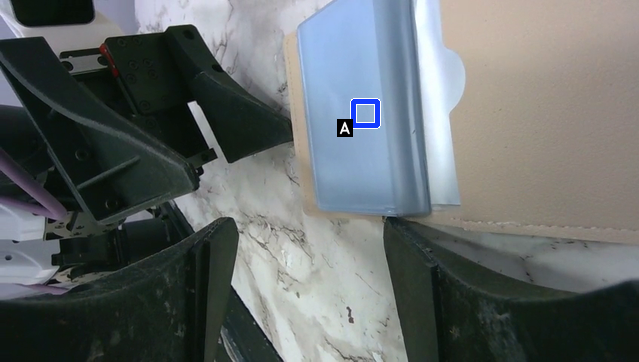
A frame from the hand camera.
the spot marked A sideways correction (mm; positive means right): +25
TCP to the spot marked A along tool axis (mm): 34
